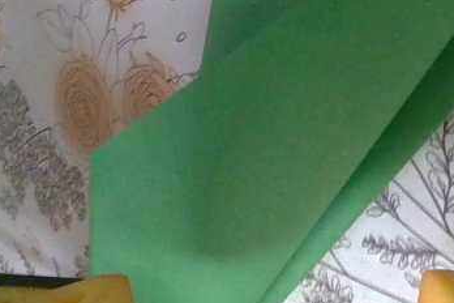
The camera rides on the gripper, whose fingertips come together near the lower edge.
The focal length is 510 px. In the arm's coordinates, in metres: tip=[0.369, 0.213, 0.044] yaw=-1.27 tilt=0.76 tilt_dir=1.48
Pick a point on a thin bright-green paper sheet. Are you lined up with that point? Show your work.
Thin bright-green paper sheet: at (365, 5)
Spot straight below the gripper: (365, 240)
Error right in the image ≈ 0.011 m
Error up in the image ≈ 0.052 m
Image right, in the arm's axes = (cos(yaw), sin(yaw)) = (cos(-1.27), sin(-1.27)) = (0.296, -0.955)
Image up, in the arm's axes = (-sin(yaw), cos(yaw)) = (0.955, 0.296)
Move = error right × image right + error up × image up = 0.011 × (0.296, -0.955) + 0.052 × (0.955, 0.296) = (0.053, 0.005) m
Goal = tip + move = (0.369, 0.213) + (0.053, 0.005) = (0.422, 0.218) m
Length of the move = √(0.053² + 0.005²) = 0.053 m
Lined up (within 0.02 m)? 0.053 ≥ 0.02, so no
